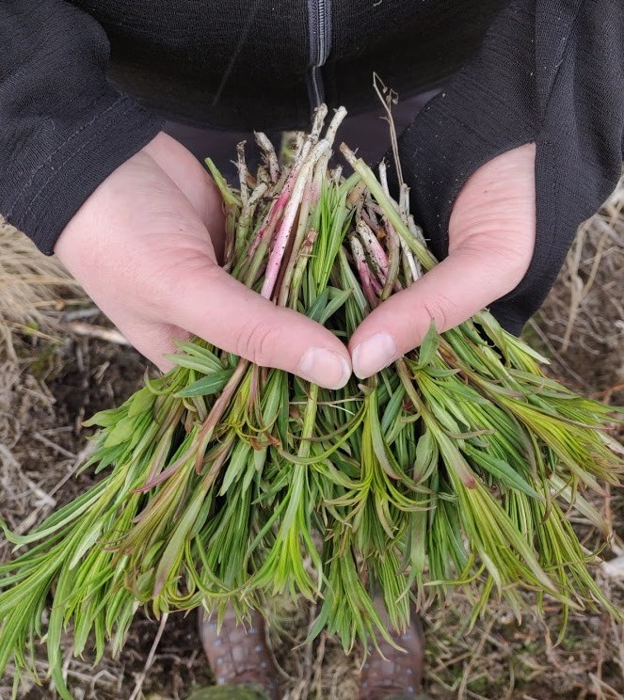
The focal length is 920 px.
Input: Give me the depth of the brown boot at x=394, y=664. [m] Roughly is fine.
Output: Around 1.3m.
